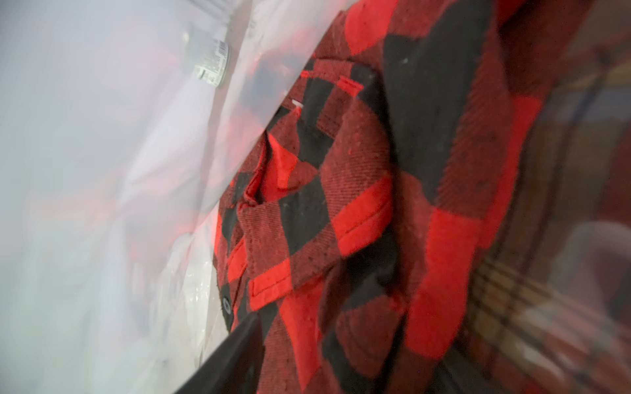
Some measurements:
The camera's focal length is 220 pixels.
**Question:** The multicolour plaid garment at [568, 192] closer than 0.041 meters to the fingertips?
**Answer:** no

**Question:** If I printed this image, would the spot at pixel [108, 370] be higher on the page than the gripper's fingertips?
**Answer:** no

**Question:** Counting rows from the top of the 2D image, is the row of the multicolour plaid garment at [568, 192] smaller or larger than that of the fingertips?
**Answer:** smaller

